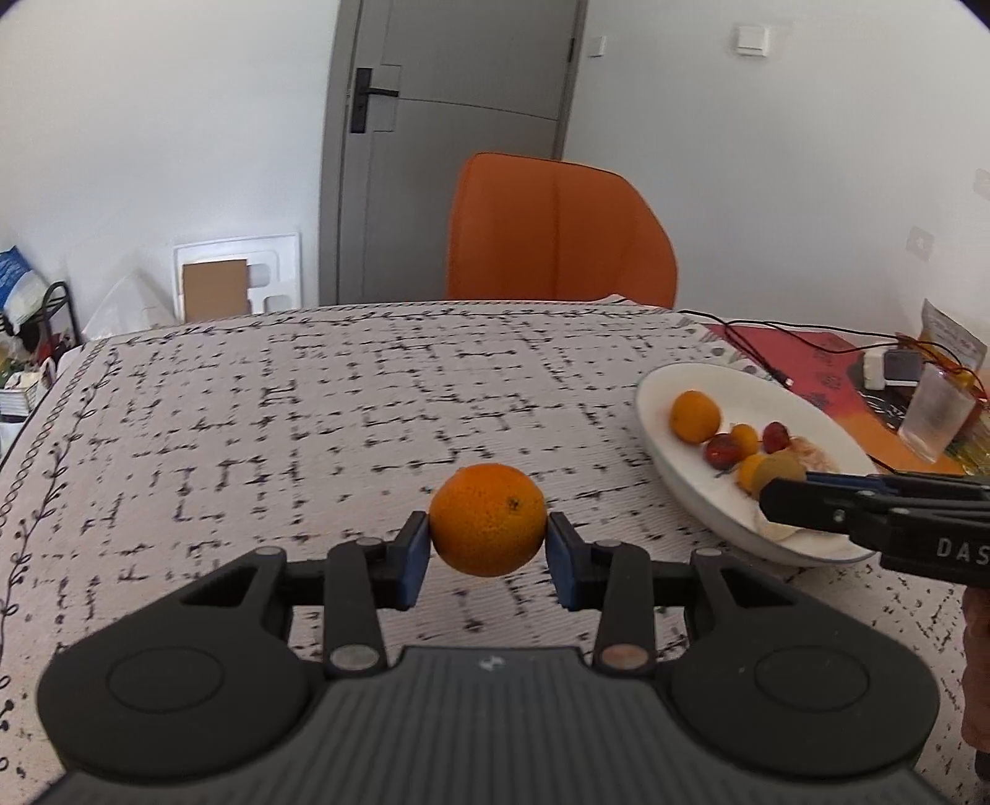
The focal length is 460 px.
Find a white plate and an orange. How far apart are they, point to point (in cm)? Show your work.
White plate: pixel (747, 398), depth ≈ 33.6 cm
Orange: pixel (489, 513), depth ≈ 13.8 cm
Offset in the image plane ≈ 21.5 cm
Depth offset = 33.6 - 13.8 = 19.8 cm
Distance = √(offset in the image plane² + depth offset²) = √(21.5² + 19.8²) = 29.2 cm
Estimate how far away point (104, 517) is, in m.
0.18
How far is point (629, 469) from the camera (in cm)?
28.2
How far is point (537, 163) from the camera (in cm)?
73.8
